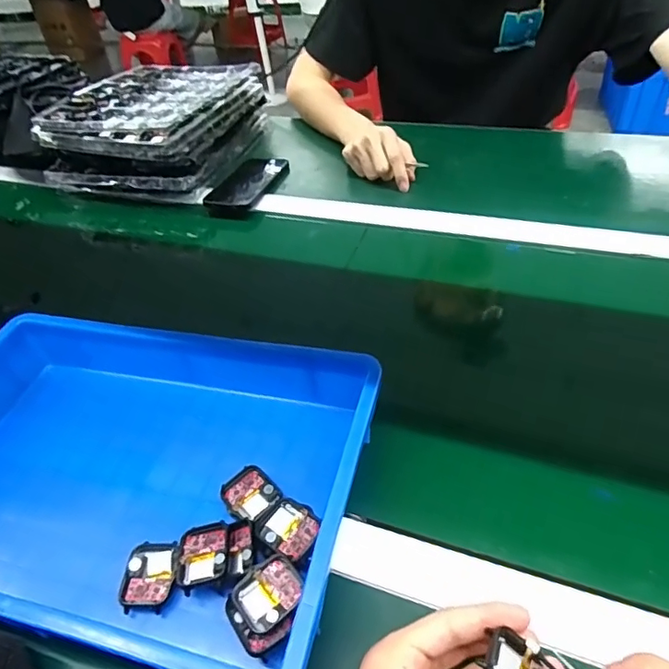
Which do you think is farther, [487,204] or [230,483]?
[487,204]

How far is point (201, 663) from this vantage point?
286 millimetres

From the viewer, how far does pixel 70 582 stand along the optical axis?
1.224 ft

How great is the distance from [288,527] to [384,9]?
91.4cm

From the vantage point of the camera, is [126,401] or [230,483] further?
[126,401]

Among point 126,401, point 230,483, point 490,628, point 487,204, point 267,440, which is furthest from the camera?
point 487,204

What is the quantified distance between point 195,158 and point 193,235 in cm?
11.5

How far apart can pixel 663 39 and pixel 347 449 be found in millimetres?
723

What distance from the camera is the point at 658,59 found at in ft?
2.362

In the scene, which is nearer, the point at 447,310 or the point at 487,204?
the point at 487,204

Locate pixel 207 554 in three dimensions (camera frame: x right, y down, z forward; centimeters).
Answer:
(-8.8, 15.3, 36.8)

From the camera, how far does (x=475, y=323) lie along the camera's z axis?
47.11 inches

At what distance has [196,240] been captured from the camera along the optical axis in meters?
0.849

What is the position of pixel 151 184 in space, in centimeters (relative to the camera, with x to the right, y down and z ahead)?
(-26.8, -22.0, 77.2)

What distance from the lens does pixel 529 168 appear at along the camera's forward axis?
81.4 cm

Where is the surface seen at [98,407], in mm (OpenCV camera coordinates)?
(-220, 68, 489)

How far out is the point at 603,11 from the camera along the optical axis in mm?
807

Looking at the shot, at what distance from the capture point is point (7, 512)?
1.384 feet

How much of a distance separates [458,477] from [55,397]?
45.3cm

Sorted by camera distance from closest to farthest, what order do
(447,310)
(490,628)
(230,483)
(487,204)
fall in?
(490,628) → (230,483) → (487,204) → (447,310)

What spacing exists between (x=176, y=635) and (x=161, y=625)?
0.040ft

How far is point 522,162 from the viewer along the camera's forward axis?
32.31 inches

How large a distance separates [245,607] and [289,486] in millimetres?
98
